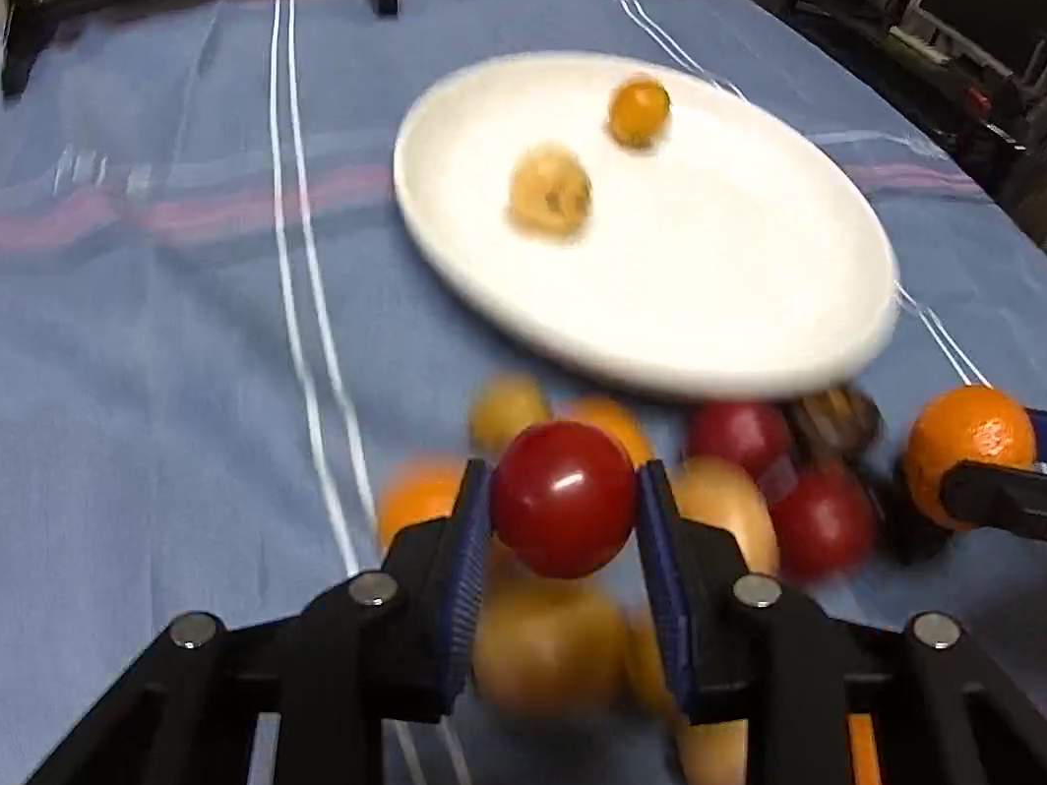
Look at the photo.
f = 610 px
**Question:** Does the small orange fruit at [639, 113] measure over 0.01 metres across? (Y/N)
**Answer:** Y

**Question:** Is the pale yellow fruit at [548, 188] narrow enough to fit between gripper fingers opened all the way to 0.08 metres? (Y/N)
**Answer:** Y

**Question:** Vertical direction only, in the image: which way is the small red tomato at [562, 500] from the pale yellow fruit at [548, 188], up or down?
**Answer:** down

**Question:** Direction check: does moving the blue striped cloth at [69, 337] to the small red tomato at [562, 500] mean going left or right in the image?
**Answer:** right

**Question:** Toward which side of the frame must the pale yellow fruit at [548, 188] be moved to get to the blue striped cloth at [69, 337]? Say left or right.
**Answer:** left

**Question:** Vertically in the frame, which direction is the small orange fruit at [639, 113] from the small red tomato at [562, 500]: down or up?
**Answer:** up

